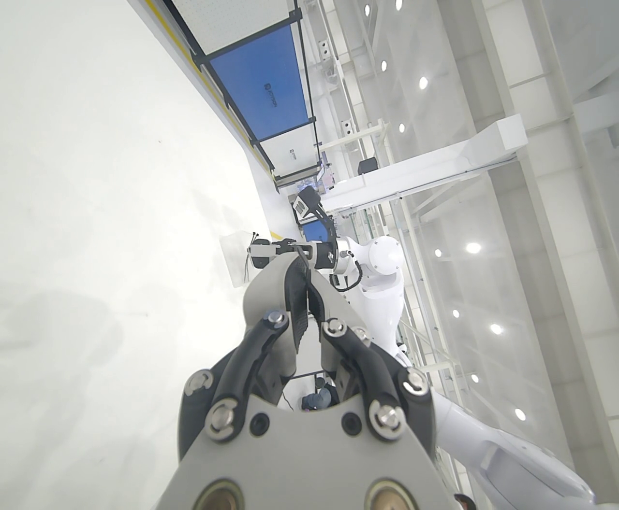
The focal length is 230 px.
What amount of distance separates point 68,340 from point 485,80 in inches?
165.32

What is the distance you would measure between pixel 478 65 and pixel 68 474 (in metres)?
4.346

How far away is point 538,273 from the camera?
106.21 inches

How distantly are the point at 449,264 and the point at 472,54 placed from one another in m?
3.077

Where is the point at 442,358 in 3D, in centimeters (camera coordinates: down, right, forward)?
(188.4, 294.5, 465.8)

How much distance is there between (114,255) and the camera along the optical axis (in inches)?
7.69

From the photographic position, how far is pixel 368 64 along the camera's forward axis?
435.9 cm

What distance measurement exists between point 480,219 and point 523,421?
128.11 inches

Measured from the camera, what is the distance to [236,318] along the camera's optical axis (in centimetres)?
38.0

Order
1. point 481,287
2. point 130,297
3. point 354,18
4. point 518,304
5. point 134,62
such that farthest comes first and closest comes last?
1. point 354,18
2. point 481,287
3. point 518,304
4. point 134,62
5. point 130,297

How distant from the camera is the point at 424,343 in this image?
5.028 meters

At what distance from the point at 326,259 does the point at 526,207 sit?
360.2 centimetres

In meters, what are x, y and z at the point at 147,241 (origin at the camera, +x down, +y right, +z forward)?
(-0.031, -0.168, 0.237)

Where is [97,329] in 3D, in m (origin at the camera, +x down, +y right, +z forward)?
(0.045, -0.156, 0.165)

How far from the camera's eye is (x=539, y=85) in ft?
7.168

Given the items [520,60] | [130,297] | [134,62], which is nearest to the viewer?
[130,297]

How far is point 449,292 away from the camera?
4313mm

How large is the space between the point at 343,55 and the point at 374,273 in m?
5.867

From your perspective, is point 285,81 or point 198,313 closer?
point 198,313

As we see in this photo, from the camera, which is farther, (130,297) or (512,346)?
(512,346)

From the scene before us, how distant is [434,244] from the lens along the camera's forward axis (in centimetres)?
443.1

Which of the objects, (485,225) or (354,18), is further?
(354,18)

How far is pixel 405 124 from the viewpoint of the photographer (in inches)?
158.57
